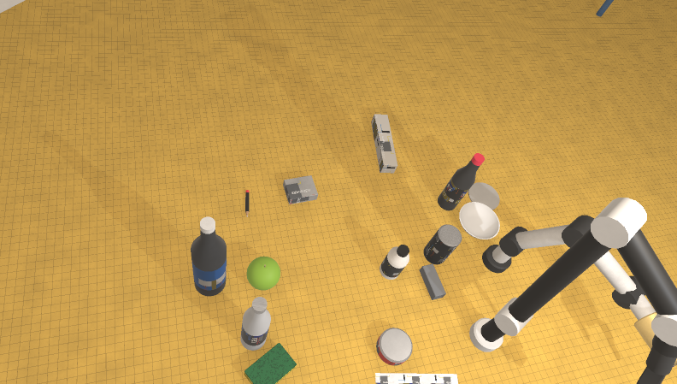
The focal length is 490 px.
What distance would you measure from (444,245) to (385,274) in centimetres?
17.7

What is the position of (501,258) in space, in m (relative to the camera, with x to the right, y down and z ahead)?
(0.452, 0.185, 1.358)

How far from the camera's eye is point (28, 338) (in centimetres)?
106.9

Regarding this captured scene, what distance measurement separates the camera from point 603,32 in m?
2.196

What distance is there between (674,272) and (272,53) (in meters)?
1.485

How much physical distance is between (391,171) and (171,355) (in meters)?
0.801

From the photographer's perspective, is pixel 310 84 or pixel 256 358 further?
pixel 310 84

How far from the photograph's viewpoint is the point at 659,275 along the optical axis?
817 mm

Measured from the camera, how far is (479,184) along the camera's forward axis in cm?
156.0

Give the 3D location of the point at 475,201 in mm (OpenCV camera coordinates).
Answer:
(426, 29, 1519)

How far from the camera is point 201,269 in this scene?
1.070m

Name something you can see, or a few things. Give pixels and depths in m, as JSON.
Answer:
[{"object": "coaster", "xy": [484, 195], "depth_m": 1.539}, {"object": "bottle", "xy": [460, 184], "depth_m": 1.373}, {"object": "box", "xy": [300, 189], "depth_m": 1.384}]

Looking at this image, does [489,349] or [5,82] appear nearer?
[489,349]

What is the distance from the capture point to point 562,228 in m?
1.162

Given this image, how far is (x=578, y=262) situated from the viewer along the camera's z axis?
0.901 metres

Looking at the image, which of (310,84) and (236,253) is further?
(310,84)

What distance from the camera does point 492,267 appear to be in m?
1.377

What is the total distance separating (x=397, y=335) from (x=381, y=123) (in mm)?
677
